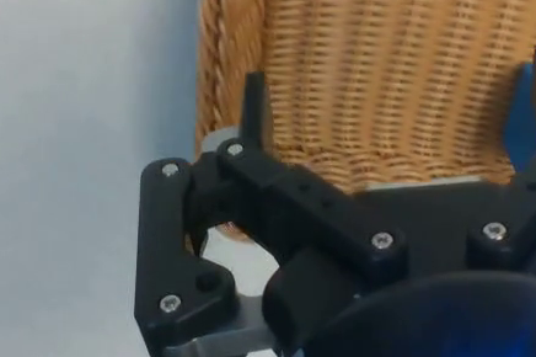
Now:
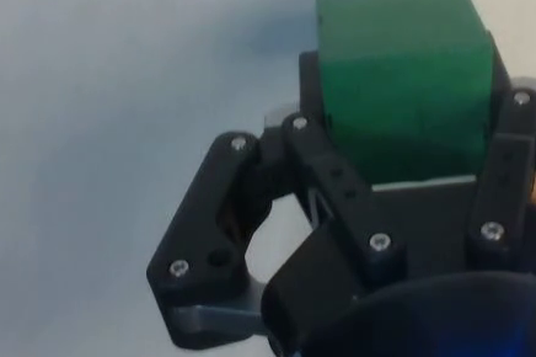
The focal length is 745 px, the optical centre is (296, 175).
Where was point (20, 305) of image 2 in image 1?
out of view
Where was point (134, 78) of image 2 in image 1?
out of view
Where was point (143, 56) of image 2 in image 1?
out of view
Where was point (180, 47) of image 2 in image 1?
out of view
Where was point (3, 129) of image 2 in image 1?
out of view
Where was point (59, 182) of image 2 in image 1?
out of view
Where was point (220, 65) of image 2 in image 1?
out of view
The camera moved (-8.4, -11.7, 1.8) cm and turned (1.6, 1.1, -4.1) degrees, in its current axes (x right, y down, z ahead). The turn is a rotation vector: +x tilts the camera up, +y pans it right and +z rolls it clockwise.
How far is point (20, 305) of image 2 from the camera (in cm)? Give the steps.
In image 1: out of view, so can't triangulate
Depth by eye ≈ 39.9 cm
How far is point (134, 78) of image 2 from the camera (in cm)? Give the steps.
In image 1: out of view, so can't triangulate
Depth by eye ≈ 32.6 cm
